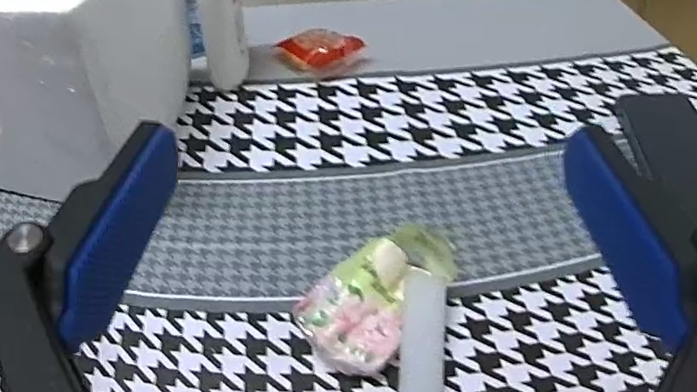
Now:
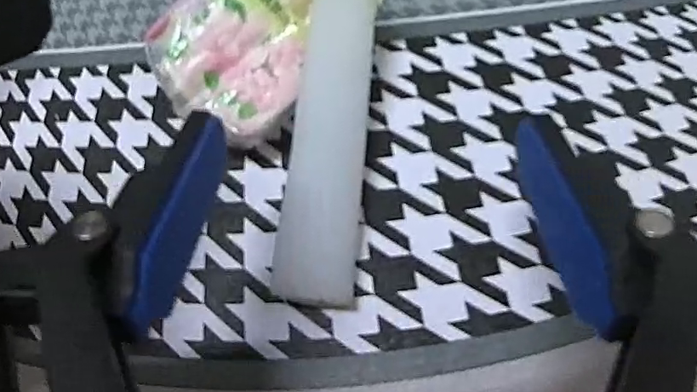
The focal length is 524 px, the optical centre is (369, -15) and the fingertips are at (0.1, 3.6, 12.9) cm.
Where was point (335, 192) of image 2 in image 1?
out of view
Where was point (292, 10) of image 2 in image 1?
[390, 289]
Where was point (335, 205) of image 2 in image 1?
out of view
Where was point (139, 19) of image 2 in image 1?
[263, 277]
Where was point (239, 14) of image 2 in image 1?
[358, 296]
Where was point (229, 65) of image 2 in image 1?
[353, 328]
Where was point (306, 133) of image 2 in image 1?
[408, 369]
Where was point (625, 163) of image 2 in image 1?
[602, 370]
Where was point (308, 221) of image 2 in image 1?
out of view
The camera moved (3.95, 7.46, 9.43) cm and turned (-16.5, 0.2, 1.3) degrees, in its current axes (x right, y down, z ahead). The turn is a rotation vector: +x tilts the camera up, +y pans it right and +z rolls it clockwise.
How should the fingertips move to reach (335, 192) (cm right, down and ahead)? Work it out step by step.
In image 1: out of view, so can't triangulate
Depth ≈ 13.5 cm
Right of the camera ≈ -0.9 cm
Down from the camera ≈ 5.6 cm
From the fingertips = (right, down, depth) - fingertips = (-0.9, 5.6, 13.5) - (0.1, 3.6, 12.9) = (-1.0, 2.0, 0.6) cm
Between the fingers? no
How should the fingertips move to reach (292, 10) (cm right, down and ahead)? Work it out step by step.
In image 1: (390, 289)
Lens distortion: too large to triangulate
Depth ≈ 17.4 cm
Right of the camera = (x - centre x) · depth / focal length = (292 - 369) · 17.4 / 524 = -2.6 cm
Down from the camera = (y - centre y) · depth / focal length = (10 - (-15)) · 17.4 / 524 = 0.8 cm
From the fingertips = (right, down, depth) - fingertips = (-2.6, 0.8, 17.4) - (0.1, 3.6, 12.9) = (-2.7, -2.8, 4.5) cm
Between the fingers? no
